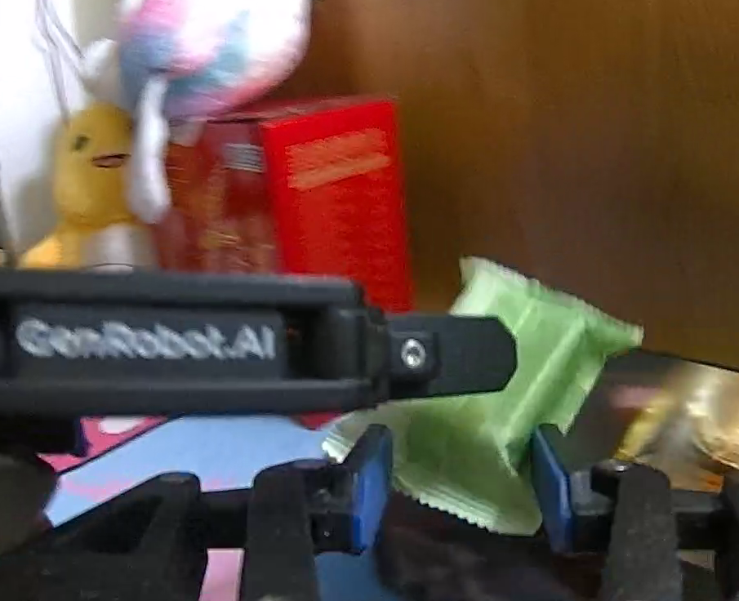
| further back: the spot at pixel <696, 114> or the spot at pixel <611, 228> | spot at pixel <611, 228> |
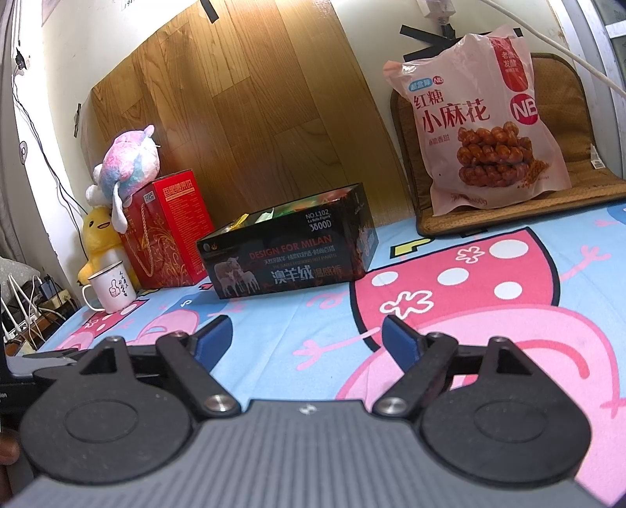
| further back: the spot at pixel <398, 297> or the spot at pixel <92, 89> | spot at pixel <92, 89> |
